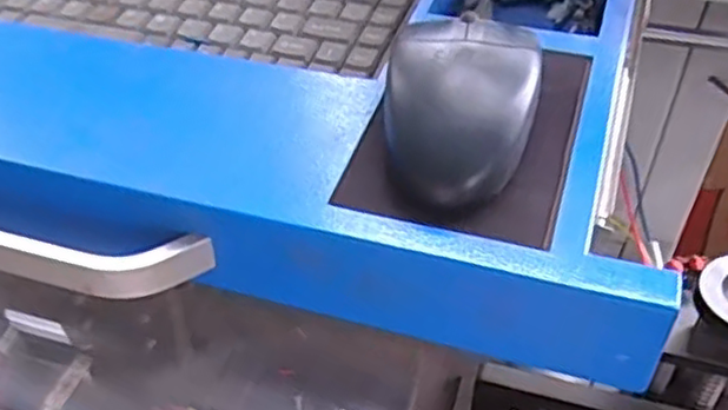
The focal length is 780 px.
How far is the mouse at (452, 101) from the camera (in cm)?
30.1
